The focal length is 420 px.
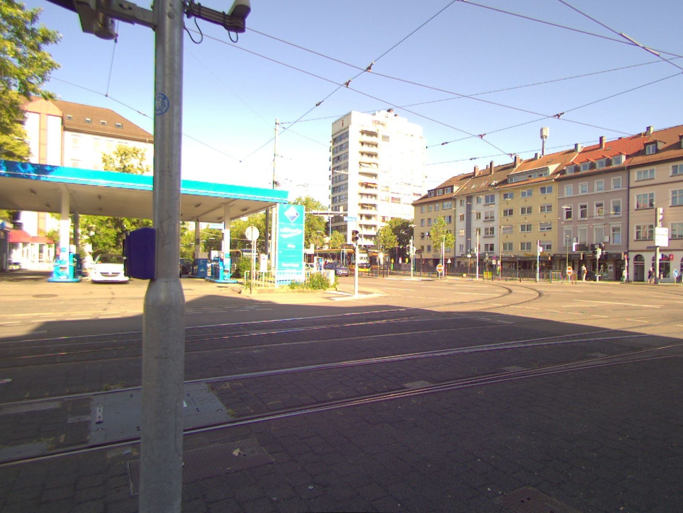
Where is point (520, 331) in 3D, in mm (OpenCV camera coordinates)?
(3580, 1433, 8345)

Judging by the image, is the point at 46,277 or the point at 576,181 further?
the point at 576,181

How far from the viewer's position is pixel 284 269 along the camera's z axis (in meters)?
19.7

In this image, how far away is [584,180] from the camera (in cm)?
5918

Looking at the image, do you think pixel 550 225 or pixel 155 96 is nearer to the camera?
pixel 155 96

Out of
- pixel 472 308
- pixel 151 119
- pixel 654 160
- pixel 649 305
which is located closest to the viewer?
pixel 151 119

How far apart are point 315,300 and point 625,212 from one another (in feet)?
181

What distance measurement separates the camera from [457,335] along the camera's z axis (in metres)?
7.76

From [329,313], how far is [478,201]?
7072 cm

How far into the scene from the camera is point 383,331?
26.7 ft

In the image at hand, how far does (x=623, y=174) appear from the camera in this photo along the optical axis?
2159 inches

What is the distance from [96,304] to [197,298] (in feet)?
10.2

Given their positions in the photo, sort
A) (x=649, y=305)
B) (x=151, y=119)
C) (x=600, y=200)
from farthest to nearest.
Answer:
1. (x=600, y=200)
2. (x=649, y=305)
3. (x=151, y=119)

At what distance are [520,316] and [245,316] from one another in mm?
6739

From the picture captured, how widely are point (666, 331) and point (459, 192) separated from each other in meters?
73.1

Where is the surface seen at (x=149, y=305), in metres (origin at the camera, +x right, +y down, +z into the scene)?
(-6.10, 1.51, 13.46)

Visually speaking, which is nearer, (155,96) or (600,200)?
(155,96)

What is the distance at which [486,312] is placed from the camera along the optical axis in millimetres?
11495

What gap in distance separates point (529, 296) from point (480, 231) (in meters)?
61.1

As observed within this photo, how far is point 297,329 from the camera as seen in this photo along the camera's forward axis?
816cm

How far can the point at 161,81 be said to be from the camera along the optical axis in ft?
5.12

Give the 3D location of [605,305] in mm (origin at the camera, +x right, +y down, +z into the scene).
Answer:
(8899, 1570, 14043)

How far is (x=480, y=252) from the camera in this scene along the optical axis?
242ft
